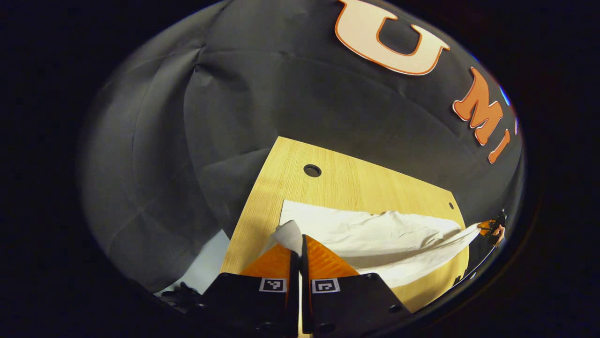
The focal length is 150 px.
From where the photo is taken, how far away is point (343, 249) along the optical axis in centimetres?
27.5

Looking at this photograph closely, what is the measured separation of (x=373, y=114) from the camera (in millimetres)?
412

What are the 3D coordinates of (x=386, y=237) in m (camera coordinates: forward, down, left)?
(0.322, 0.204, -0.235)

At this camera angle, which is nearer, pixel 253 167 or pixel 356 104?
pixel 356 104

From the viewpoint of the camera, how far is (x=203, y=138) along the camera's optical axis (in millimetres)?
347

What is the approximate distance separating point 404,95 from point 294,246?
52.4 cm

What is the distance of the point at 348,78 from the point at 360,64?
0.067 metres

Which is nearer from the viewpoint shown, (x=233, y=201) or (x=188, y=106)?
(x=188, y=106)

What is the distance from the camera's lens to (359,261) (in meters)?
0.256

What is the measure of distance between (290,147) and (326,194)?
0.800 ft

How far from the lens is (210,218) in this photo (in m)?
0.559

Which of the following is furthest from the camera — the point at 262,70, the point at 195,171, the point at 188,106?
the point at 195,171

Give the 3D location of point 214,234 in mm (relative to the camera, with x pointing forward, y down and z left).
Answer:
(649, 381, 458)

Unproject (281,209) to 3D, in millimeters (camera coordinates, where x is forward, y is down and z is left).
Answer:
(329, 98, 40)

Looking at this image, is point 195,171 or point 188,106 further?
point 195,171

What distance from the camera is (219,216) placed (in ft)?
1.760

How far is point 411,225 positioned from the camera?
370 millimetres

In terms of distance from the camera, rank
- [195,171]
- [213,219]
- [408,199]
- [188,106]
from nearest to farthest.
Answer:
[188,106] → [195,171] → [408,199] → [213,219]

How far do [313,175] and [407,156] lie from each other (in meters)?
0.420

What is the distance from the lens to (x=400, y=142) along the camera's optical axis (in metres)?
0.468

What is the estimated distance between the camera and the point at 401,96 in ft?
1.092

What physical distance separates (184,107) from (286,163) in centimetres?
35.0

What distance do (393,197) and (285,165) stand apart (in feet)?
1.336
